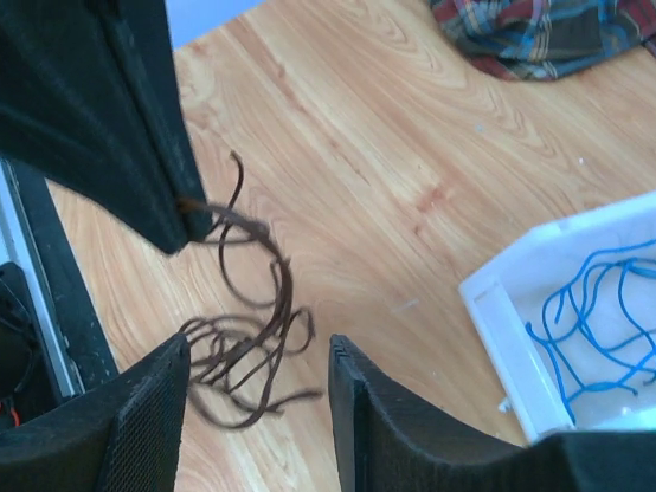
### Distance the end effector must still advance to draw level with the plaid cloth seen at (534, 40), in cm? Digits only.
35.4

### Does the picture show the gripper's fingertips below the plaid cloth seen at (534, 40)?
yes

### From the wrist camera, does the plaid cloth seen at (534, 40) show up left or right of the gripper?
right

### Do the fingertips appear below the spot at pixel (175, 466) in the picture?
no

